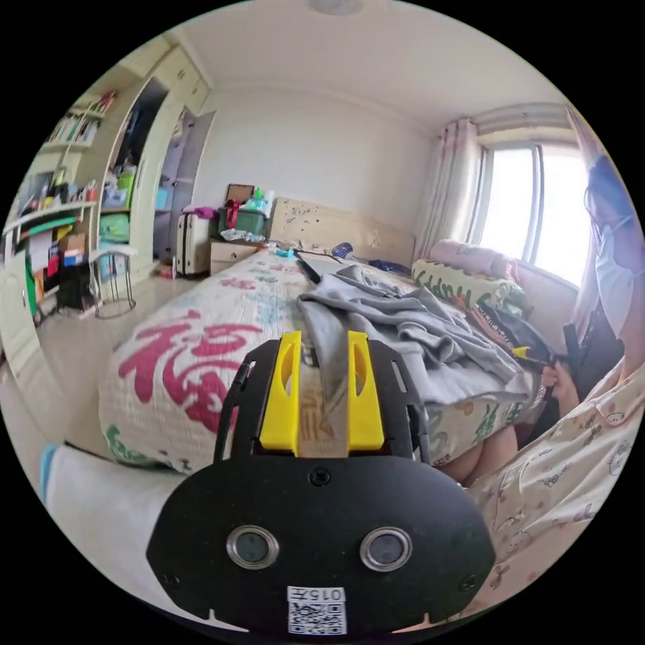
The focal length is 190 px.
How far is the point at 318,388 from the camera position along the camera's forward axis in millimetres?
361

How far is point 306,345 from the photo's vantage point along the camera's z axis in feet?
1.476

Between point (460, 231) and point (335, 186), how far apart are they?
2.276 metres

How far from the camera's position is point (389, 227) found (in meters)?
3.260

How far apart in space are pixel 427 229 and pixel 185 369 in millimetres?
3872

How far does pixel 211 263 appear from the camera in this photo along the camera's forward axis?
2333 mm

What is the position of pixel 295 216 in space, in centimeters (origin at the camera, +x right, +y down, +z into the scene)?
(-50.4, -194.2, 289.3)

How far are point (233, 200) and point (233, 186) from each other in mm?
497

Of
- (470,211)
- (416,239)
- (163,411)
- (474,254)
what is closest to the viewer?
(163,411)

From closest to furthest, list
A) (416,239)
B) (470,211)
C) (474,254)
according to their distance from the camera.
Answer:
(474,254) → (470,211) → (416,239)

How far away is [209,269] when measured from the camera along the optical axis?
8.775 ft

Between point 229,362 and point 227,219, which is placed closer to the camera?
point 229,362

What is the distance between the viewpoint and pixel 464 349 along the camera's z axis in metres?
0.520

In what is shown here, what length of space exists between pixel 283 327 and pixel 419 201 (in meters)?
4.199

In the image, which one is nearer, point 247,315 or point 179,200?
point 247,315

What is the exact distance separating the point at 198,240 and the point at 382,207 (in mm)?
3269

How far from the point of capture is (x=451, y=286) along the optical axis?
172.4cm

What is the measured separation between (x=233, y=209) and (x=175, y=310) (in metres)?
2.731

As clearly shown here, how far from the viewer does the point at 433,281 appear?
1998 millimetres

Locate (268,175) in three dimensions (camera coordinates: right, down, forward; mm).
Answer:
(-981, -2663, 2523)

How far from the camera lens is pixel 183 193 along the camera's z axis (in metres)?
2.268

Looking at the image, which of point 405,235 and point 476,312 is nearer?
point 476,312

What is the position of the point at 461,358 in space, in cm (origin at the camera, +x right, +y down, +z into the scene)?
(43.3, 9.1, 50.8)
